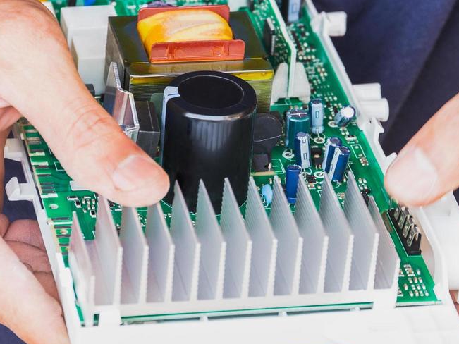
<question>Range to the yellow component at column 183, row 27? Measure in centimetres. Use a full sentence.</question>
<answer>The distance between the lens and the yellow component at column 183, row 27 is 67.2 centimetres.</answer>
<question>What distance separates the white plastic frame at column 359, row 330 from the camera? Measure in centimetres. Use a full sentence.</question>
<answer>From where the picture was taken, the white plastic frame at column 359, row 330 is about 61.0 centimetres away.</answer>
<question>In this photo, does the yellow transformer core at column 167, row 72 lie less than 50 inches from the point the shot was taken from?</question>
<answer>Yes.</answer>
